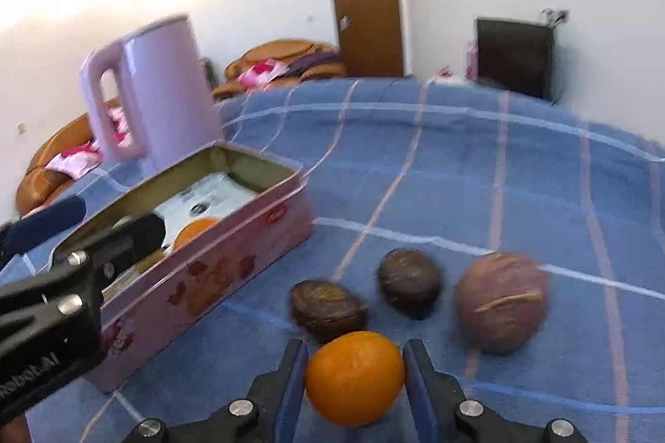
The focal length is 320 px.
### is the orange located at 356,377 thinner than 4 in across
yes

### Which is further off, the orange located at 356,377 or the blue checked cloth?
the blue checked cloth

